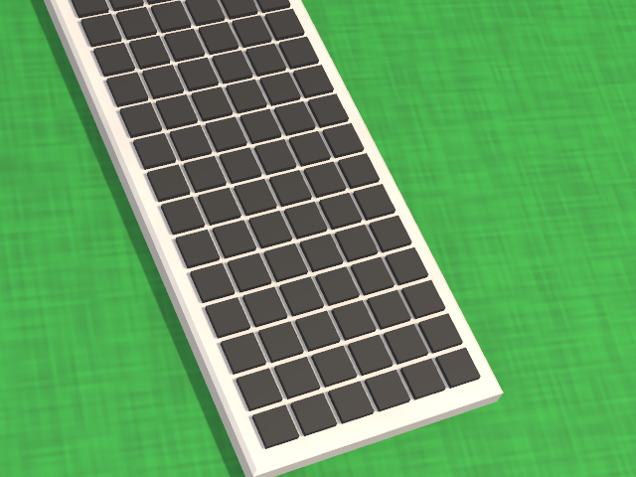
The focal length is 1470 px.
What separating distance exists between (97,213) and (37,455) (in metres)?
0.13

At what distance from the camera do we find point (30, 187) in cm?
70.3

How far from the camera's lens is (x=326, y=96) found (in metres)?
0.75

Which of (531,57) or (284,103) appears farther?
(531,57)

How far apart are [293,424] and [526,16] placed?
30.7 cm

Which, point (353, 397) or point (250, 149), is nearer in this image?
point (353, 397)

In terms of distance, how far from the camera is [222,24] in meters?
0.76

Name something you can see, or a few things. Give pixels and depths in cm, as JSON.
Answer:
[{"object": "keyboard", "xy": [273, 226], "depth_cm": 70.3}]

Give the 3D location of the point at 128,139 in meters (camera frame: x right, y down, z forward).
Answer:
(-0.092, -0.048, 0.713)

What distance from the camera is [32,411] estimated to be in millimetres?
645

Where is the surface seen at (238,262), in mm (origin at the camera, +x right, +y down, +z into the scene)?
(-38, 11, 688)

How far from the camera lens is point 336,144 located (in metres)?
0.74

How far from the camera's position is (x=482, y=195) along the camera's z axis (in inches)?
30.04

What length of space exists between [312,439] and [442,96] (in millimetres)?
226

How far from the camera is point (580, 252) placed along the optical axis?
2.489 ft

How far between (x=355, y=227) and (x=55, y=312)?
150mm

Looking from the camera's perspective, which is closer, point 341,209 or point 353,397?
point 353,397

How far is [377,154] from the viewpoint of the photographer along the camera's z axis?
74.3 cm
